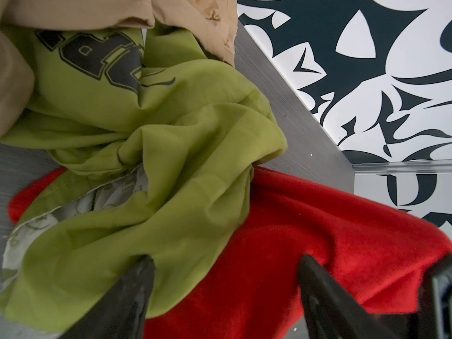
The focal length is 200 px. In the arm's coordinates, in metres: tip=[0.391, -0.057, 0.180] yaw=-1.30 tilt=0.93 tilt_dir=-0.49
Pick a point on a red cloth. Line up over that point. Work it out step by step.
Red cloth: at (315, 230)
Where the gripper would land: (208, 265)
Offset right in the image ≈ 0.042 m
Offset up in the image ≈ 0.015 m
Image right, in the arm's axes = (cos(yaw), sin(yaw)) = (cos(-1.30), sin(-1.30)) = (0.267, -0.964)
Image up, in the arm's axes = (-sin(yaw), cos(yaw)) = (0.964, 0.267)
Move = offset right × image right + offset up × image up = 0.042 × (0.267, -0.964) + 0.015 × (0.964, 0.267) = (0.026, -0.036) m
New position = tip + move = (0.391, -0.057) + (0.026, -0.036) = (0.417, -0.093) m
Length of the move = √(0.026² + (-0.036)²) = 0.044 m
Lined up before moving (within 0.02 m)? 0.044 ≥ 0.02, so no
